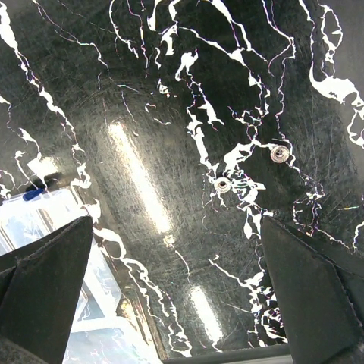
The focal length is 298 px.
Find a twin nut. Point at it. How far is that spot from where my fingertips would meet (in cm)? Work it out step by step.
Where the fingertips would meet: pixel (175, 224), depth ≈ 14.9 cm
Twin nut: pixel (280, 153), depth ≈ 22.4 cm
Ahead = object depth - fingertip depth = 22.4 - 14.9 = 7.5 cm
Right of the fingertips ≈ 7.8 cm
Down from the fingertips ≈ -4.3 cm
Distance = sqrt(ahead^2 + right^2 + down^2) = sqrt(7.5^2 + 7.8^2 + (-4.3)^2) = 11.6 cm
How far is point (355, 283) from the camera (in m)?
0.07
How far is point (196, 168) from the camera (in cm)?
23.9
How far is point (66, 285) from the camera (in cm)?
11.5
